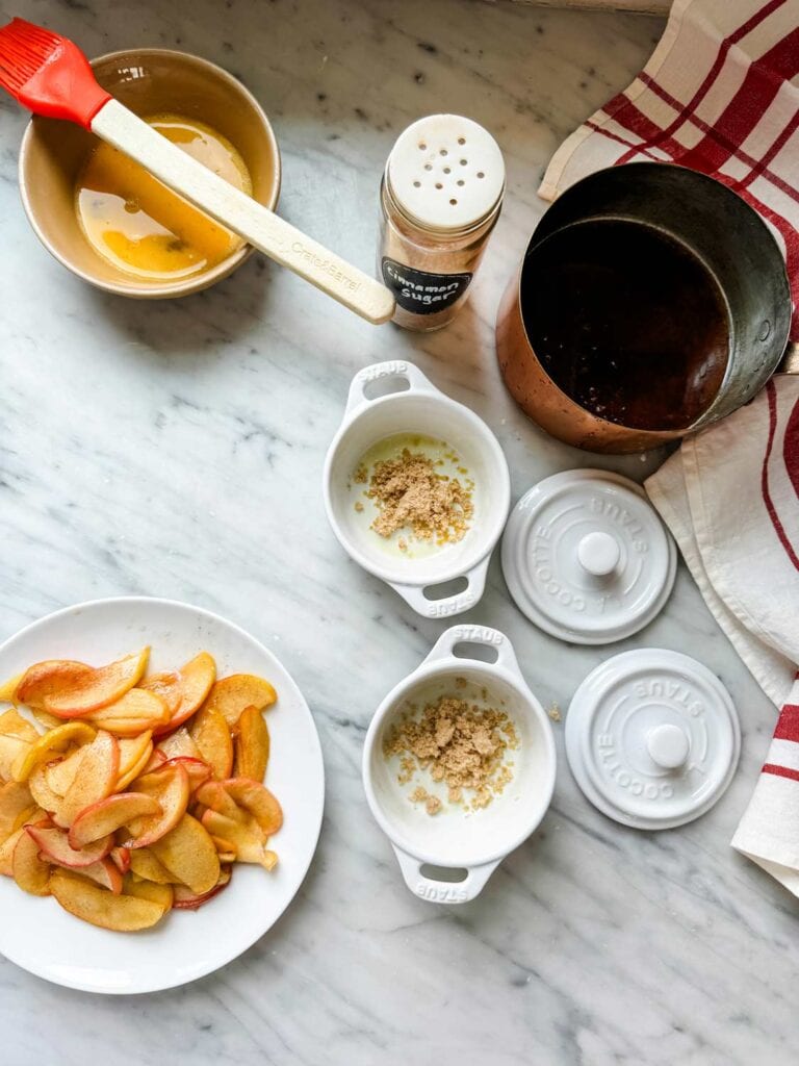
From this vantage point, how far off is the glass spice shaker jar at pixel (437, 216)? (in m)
0.681 m
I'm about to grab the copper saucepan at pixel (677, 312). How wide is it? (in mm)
149 mm
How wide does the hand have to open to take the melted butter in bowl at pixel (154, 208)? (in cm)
9.6 cm
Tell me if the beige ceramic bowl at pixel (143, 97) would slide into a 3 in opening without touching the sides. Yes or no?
no
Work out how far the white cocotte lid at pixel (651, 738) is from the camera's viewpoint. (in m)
0.767 m
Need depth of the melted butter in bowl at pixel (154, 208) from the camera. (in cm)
77.5 cm
